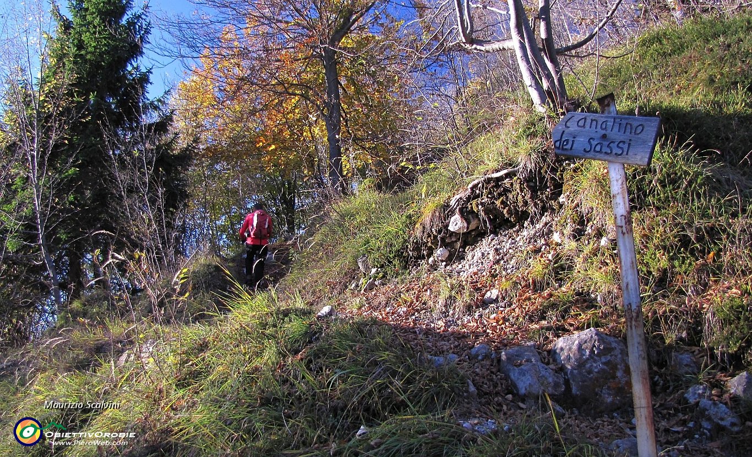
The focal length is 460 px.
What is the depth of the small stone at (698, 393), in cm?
301.6
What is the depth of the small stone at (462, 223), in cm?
527.3
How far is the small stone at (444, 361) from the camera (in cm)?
356.0
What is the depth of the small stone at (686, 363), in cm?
320.1
